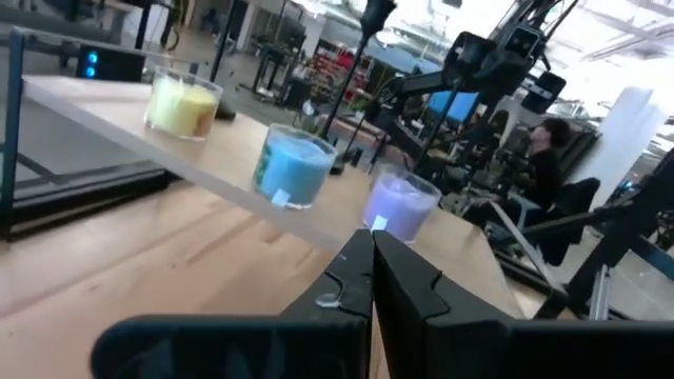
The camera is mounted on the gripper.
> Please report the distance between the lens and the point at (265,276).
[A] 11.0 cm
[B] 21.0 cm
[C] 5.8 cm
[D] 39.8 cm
[D] 39.8 cm
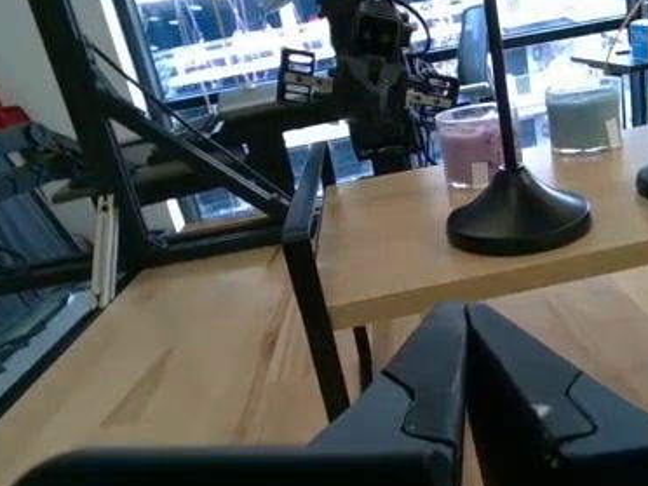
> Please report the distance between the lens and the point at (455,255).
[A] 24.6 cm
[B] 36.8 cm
[A] 24.6 cm
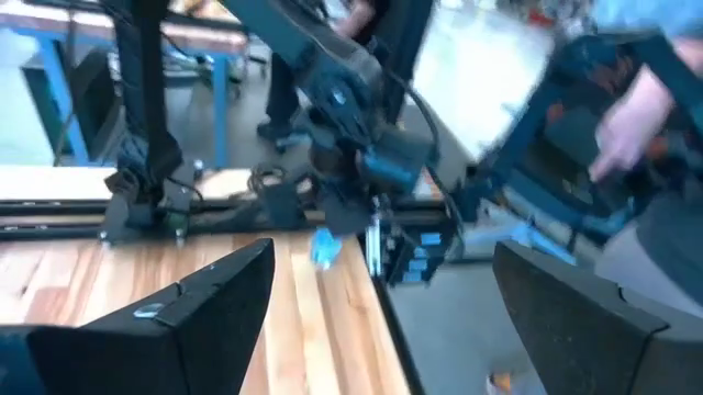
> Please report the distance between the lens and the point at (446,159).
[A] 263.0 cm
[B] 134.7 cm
[A] 263.0 cm
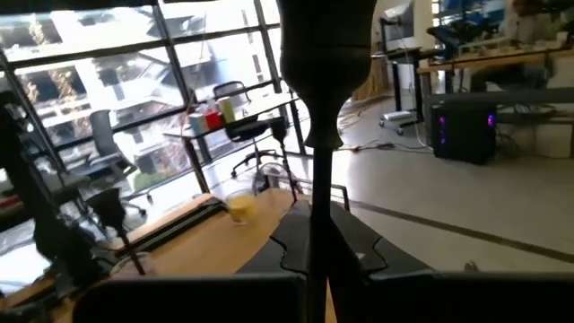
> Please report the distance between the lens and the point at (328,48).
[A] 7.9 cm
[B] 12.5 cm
[A] 7.9 cm
